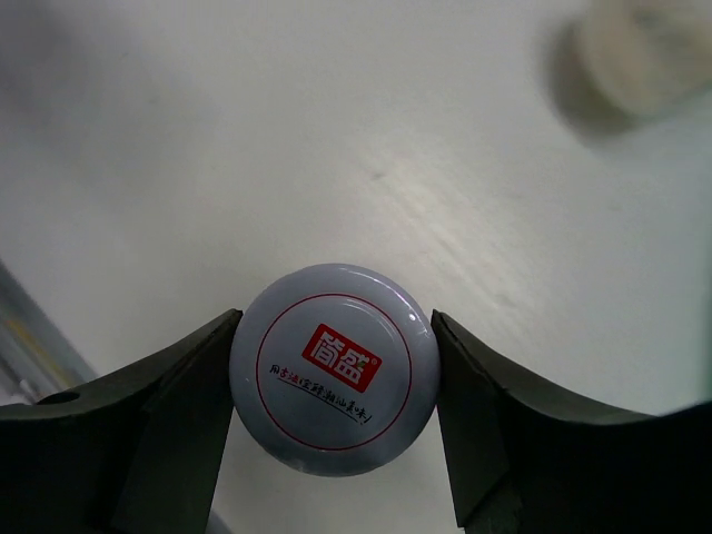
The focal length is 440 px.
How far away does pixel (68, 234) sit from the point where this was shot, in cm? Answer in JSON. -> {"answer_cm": 25.4}
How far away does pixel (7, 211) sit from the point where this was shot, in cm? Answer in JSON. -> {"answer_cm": 25.5}
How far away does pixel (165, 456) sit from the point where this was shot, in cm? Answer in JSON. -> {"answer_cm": 8.8}
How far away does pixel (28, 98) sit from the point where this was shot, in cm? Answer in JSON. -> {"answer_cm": 25.6}
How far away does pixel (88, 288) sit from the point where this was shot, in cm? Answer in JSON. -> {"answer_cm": 25.3}
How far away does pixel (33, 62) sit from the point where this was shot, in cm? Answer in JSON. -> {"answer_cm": 25.7}
